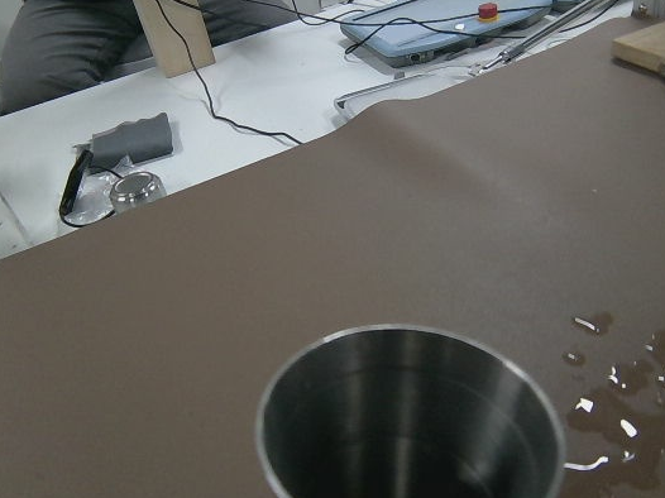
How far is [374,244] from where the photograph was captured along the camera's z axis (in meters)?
0.392

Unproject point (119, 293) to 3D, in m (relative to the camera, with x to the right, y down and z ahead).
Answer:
(-0.143, 0.030, 0.398)

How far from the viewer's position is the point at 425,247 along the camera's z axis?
380 mm

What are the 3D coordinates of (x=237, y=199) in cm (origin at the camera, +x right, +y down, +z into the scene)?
(-7.6, -4.0, 46.6)

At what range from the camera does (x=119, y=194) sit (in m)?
0.623

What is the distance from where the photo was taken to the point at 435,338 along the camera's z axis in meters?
0.182

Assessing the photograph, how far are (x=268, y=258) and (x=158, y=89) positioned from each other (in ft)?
2.302

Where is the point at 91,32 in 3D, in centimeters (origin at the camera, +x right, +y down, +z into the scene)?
(-48.7, -43.9, 118.3)

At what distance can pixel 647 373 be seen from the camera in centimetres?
28.0

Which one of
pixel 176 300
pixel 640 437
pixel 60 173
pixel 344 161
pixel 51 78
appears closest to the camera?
pixel 640 437

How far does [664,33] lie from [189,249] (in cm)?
47.1

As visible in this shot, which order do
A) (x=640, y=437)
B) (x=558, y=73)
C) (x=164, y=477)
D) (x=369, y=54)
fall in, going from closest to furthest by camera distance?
(x=640, y=437), (x=164, y=477), (x=558, y=73), (x=369, y=54)

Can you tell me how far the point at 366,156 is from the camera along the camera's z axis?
19.08 inches

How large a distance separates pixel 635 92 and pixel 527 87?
8.9 centimetres

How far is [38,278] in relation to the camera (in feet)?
1.404

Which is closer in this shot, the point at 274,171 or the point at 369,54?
the point at 274,171

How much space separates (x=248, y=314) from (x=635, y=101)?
1.192ft

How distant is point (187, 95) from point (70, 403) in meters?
0.711

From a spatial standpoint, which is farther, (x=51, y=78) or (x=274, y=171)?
(x=51, y=78)

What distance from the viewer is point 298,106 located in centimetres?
84.0

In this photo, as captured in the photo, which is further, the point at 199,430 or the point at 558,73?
the point at 558,73

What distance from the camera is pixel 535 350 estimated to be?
0.302m

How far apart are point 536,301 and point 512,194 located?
0.107m
